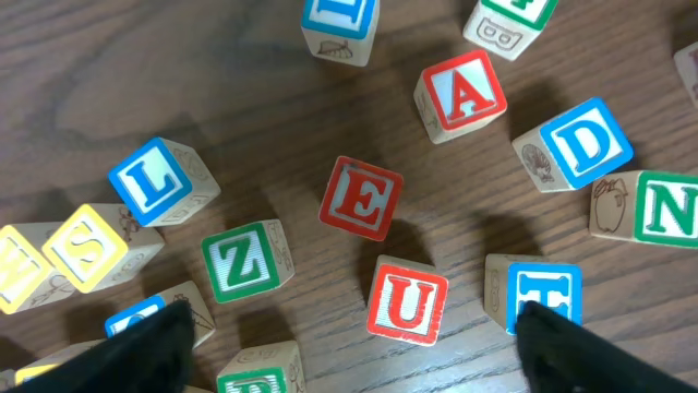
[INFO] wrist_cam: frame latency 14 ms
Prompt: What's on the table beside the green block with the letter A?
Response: The A block is red, not green; a blue D block is near it.

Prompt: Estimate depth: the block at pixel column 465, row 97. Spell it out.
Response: fifteen centimetres

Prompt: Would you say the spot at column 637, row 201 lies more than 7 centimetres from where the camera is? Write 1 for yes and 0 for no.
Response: 1

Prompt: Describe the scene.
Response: Wooden alphabet blocks with red, blue, green and yellow faces are scattered over a dark wood-grain surface. Two blurry dark gripper fingers reach in from the bottom edge.

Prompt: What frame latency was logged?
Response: 14 ms

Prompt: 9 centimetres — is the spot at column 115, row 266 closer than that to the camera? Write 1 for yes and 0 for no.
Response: 0

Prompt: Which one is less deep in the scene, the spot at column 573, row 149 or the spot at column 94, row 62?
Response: the spot at column 573, row 149

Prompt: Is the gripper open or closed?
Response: The gripper is open, with its two dark fingers well apart.

